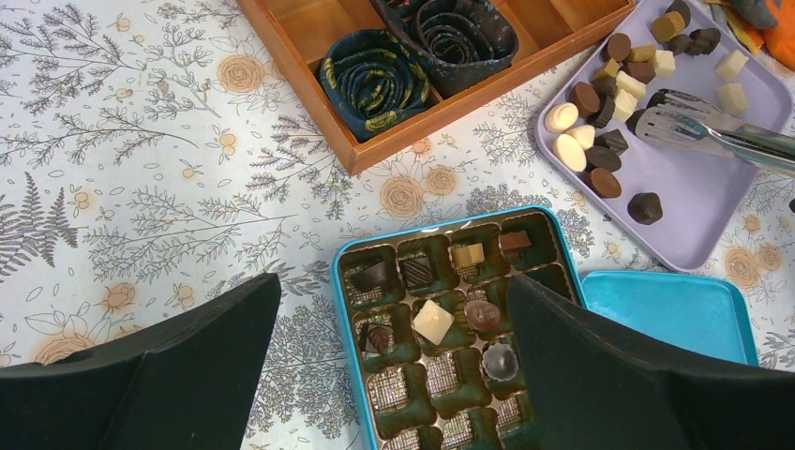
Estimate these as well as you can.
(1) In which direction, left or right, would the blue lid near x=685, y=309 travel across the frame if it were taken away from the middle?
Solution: right
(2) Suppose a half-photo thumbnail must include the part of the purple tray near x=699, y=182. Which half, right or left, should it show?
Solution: right
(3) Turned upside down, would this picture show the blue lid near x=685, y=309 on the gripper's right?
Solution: no
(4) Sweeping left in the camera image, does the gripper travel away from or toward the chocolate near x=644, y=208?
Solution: away from
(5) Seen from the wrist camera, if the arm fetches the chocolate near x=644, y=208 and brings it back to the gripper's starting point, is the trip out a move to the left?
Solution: no
